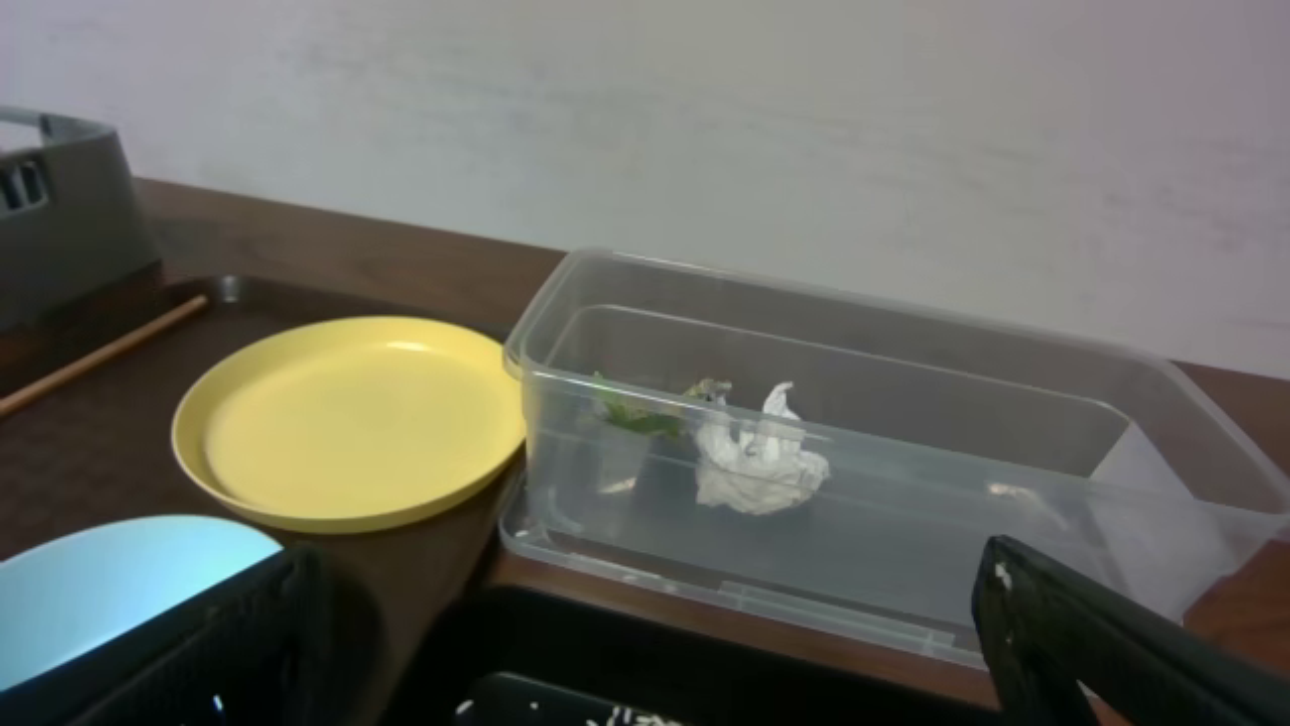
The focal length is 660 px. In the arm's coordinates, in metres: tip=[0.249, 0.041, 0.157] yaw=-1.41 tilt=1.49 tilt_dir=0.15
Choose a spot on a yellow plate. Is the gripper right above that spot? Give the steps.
Yellow plate: at (347, 426)
Spot straight below the gripper: below the image
Error right in the image ~ -0.151 m
Error up in the image ~ 0.236 m
Image right, in the arm's axes = (cos(yaw), sin(yaw)) = (cos(-1.41), sin(-1.41)) = (0.160, -0.987)
Image up, in the arm's axes = (-sin(yaw), cos(yaw)) = (0.987, 0.160)
Move = error right * image right + error up * image up = -0.151 * (0.160, -0.987) + 0.236 * (0.987, 0.160) = (0.209, 0.187) m
Target = tip + move = (0.249, 0.041) + (0.209, 0.187) = (0.458, 0.228) m
Length of the move = sqrt(0.209**2 + 0.187**2) = 0.280 m
Lined up (within 0.02 m)? 0.280 >= 0.02, so no
